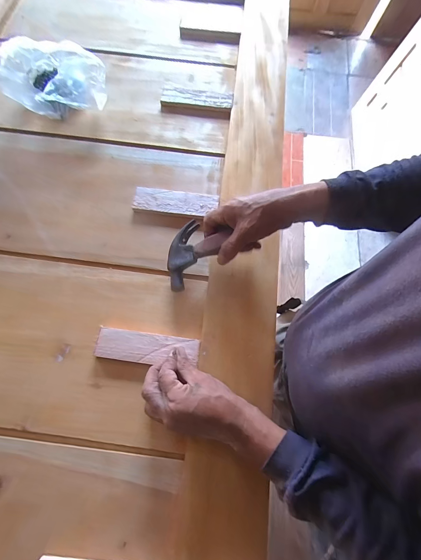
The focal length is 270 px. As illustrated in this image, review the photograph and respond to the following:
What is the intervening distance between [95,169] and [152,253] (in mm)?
217

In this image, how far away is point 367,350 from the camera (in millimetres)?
249

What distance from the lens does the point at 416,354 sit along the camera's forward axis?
20.6cm

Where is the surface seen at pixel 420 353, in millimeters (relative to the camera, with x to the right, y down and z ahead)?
(155, 54, 203)

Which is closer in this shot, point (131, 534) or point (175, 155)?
point (131, 534)

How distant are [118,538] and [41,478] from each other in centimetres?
12.8

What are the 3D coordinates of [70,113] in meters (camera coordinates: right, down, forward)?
(-0.292, -0.347, 0.573)

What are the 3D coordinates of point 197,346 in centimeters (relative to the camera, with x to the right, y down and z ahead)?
(-2.0, 10.2, 41.8)

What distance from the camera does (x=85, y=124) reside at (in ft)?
1.863

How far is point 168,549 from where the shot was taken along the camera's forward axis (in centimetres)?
34.5

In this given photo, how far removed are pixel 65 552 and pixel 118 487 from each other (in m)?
0.090

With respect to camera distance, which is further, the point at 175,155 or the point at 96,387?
the point at 175,155

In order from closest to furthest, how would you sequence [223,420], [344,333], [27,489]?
[344,333], [223,420], [27,489]

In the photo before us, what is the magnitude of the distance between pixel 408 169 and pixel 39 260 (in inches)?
22.15

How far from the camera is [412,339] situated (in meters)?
0.211

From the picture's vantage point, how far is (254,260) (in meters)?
0.434

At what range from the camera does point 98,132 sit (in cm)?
56.3

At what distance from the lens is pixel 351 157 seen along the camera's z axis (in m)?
1.929

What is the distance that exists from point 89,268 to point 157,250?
11.7 cm

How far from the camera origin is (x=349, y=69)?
6.770 ft

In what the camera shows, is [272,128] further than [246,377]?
Yes

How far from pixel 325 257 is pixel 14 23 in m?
1.426

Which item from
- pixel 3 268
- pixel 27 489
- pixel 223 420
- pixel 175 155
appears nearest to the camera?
pixel 223 420
